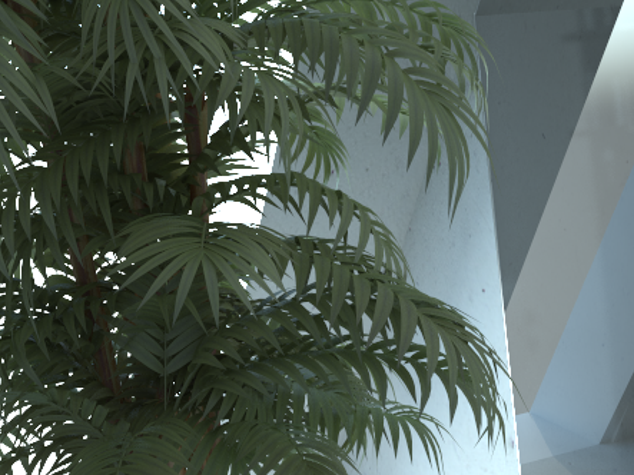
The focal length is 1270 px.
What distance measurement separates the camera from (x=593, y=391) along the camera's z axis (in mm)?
2695

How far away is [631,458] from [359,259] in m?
1.38

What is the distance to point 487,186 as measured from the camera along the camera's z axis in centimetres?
292

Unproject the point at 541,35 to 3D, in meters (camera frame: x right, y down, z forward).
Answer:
(0.47, -0.42, 2.69)

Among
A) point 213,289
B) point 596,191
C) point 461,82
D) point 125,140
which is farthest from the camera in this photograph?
point 596,191

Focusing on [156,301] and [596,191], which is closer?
[156,301]

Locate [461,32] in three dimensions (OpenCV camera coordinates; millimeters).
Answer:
(192, -274, 1716)

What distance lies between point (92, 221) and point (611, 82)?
4.23 ft

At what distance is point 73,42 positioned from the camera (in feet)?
5.14

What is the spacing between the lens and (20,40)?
1216 mm

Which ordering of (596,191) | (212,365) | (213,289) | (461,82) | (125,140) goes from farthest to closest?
(596,191) → (461,82) → (125,140) → (212,365) → (213,289)

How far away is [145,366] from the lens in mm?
1553

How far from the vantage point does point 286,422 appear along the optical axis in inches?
59.8

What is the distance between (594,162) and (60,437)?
139 cm

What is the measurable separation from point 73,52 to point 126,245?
2.01 ft

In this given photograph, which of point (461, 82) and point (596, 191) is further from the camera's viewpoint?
point (596, 191)

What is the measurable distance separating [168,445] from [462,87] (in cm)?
64

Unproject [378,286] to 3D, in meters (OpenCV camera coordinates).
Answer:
(0.06, 0.05, 1.32)

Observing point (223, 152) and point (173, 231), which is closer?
point (173, 231)

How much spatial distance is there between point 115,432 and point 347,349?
0.31 m

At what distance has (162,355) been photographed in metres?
1.50

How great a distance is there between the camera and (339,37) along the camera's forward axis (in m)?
1.42

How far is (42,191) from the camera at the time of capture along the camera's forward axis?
1387 mm
